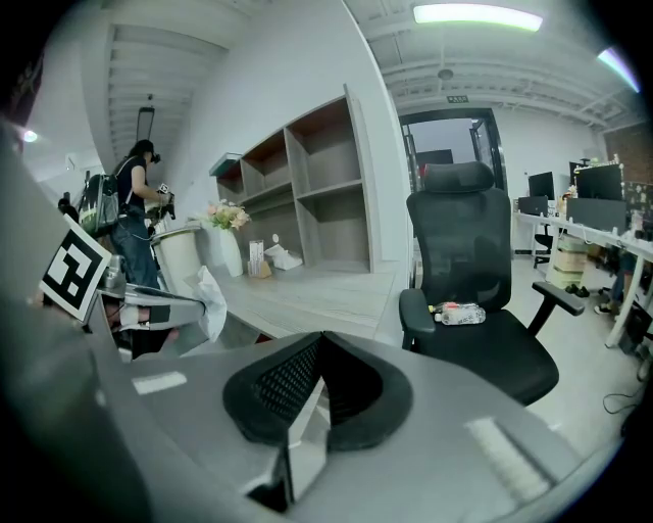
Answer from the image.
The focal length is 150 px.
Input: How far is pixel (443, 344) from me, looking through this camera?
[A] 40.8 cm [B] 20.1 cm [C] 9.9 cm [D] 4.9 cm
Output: A
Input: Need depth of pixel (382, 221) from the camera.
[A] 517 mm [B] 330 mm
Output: A
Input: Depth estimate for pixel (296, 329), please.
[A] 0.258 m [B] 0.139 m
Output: A
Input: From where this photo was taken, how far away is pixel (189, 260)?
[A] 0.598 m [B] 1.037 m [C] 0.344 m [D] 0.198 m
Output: B
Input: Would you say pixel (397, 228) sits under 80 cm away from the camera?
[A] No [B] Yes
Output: B
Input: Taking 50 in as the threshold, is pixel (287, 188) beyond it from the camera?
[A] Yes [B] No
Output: B
